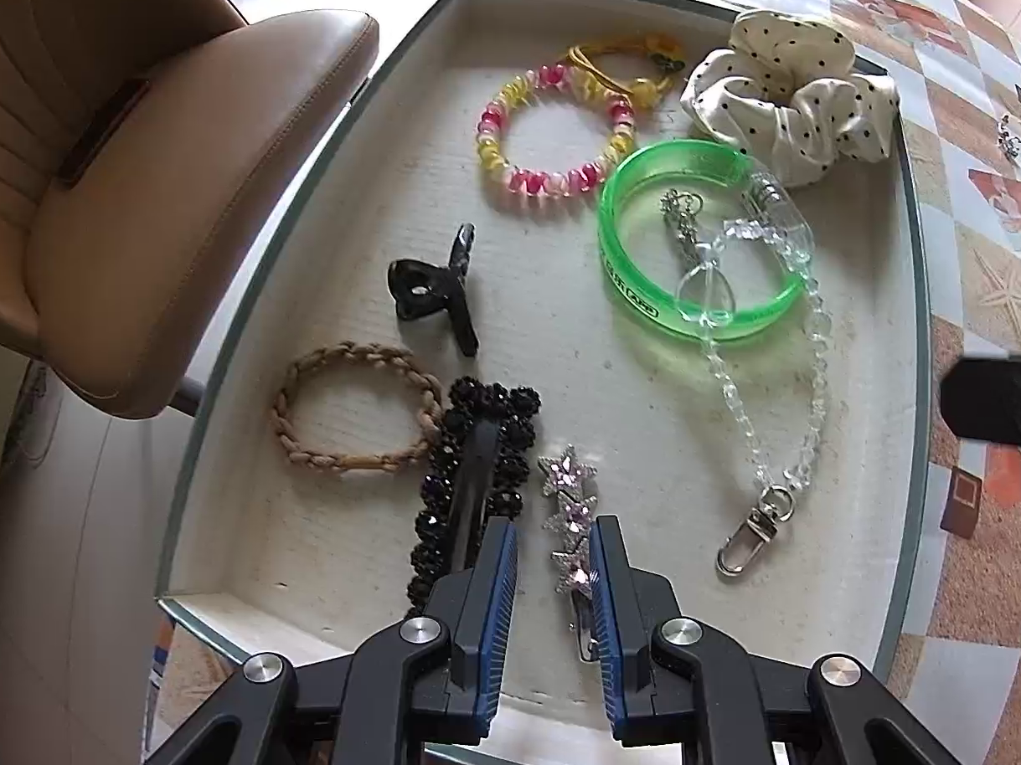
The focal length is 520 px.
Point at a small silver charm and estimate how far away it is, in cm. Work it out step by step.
Pixel: (564, 471)
Edge pixels: (543, 471), (595, 471)
Size in pixels = 595 - 543 = 52 px
Real size ≈ 1.6 cm
Distance = focal length · real size / size in pixels = 520 · 1.6 / 52 = 16.0 cm
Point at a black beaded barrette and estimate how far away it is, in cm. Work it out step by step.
Pixel: (476, 464)
Edge pixels: (421, 493), (521, 511)
Size in pixels = √((521 - 421)² + (511 - 493)²) = 102 px
Real size ≈ 3.0 cm
Distance = focal length · real size / size in pixels = 520 · 3.0 / 102 = 15.3 cm
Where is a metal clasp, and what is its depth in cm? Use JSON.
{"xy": [774, 509], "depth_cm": 14.9}
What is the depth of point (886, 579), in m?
0.124
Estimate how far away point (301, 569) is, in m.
0.149
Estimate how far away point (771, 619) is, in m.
0.143
